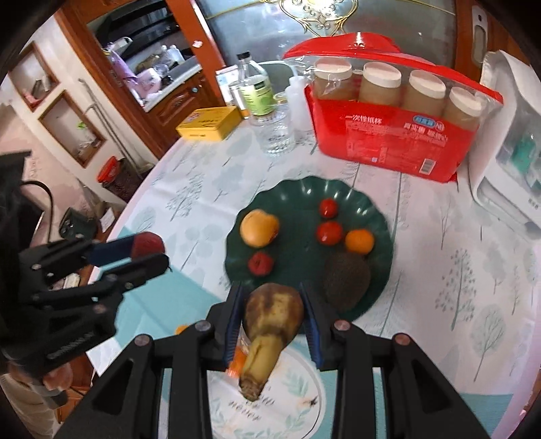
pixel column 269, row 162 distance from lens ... 41.3 centimetres
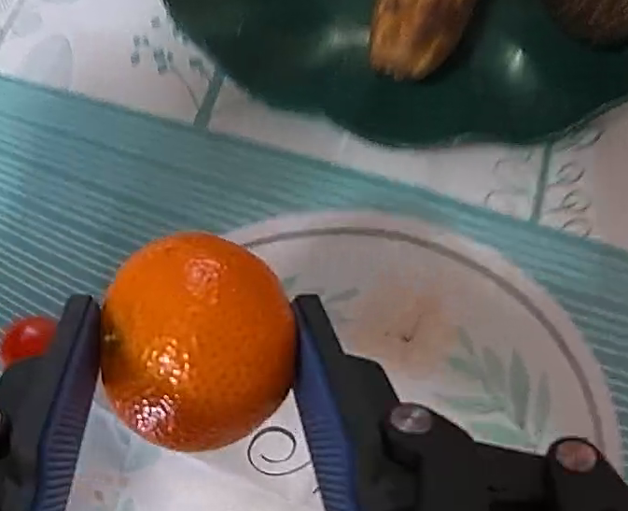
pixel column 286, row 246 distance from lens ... 19.7 centimetres
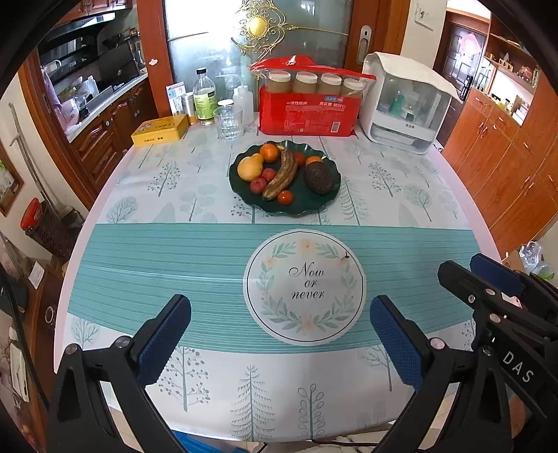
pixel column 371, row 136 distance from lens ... 58.2 centimetres
